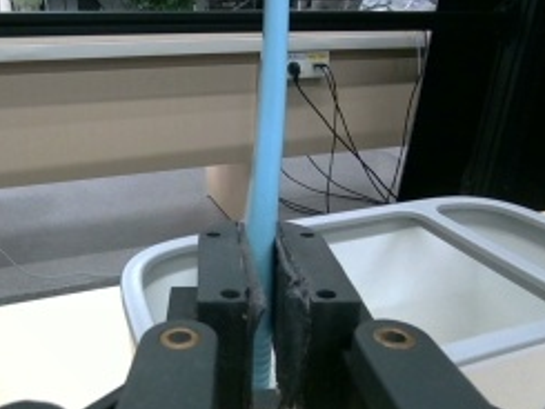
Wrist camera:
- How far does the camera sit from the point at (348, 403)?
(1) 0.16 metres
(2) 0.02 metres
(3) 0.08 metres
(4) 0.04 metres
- (3)
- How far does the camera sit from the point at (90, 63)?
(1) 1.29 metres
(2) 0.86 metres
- (1)
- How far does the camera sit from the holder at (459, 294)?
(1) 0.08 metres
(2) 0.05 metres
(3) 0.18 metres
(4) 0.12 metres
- (3)
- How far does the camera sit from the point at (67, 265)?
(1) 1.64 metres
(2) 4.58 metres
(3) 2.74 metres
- (1)
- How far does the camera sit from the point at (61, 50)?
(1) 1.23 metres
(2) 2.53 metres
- (1)
